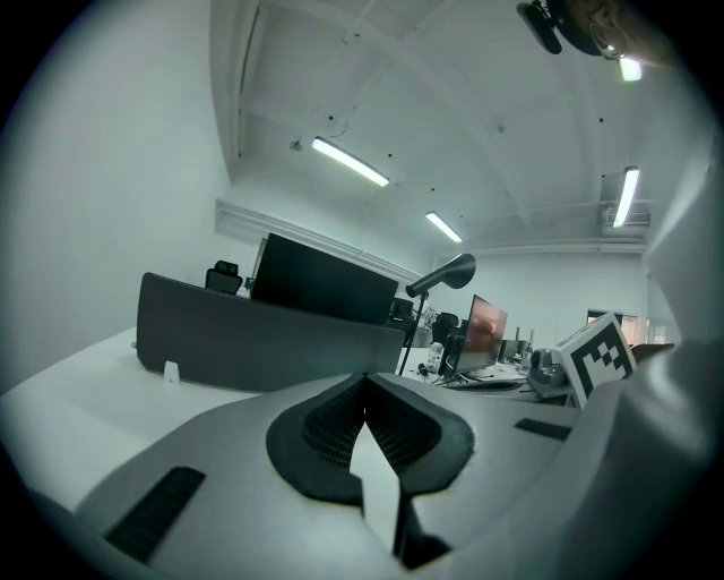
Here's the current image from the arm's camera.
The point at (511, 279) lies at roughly 3.0 metres from the camera.
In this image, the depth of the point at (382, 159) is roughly 2.5 metres.
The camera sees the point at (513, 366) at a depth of 1.3 metres.
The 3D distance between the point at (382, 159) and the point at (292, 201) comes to 1.8 metres.
